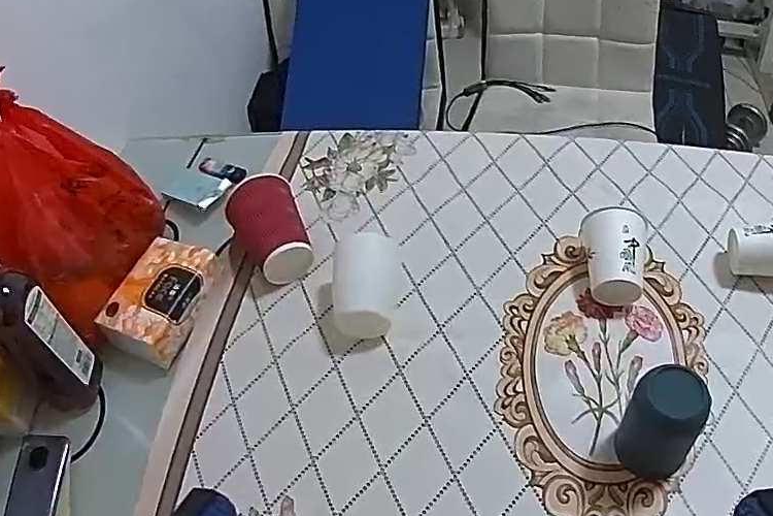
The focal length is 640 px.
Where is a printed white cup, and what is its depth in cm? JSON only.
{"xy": [616, 256], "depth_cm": 62.9}
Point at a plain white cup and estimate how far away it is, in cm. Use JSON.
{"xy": [364, 287], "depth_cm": 61.4}
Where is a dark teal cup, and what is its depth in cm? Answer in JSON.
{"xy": [663, 418], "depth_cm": 47.3}
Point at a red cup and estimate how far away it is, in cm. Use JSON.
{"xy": [268, 227], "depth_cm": 65.9}
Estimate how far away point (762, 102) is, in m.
2.079
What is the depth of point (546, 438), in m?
0.576
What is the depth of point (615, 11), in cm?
125.5
